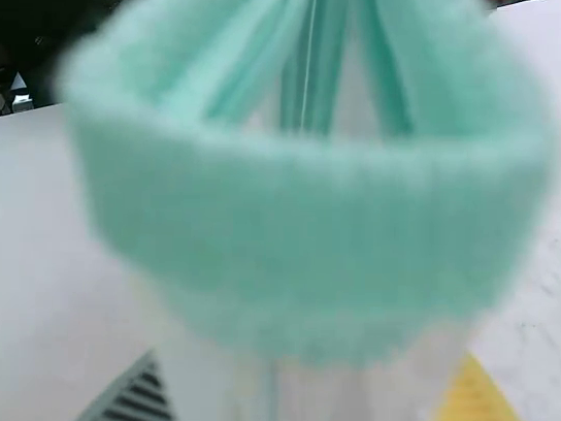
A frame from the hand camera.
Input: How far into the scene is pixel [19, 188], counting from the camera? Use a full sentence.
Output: As far as I can tell, pixel [19, 188] is 0.350 metres from the camera.
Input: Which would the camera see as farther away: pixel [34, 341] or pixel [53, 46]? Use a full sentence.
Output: For pixel [34, 341] versus pixel [53, 46], the deeper object is pixel [53, 46].
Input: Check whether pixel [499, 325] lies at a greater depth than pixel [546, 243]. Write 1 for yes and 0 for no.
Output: 0
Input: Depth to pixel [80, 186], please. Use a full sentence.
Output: The camera depth at pixel [80, 186] is 0.291 metres.
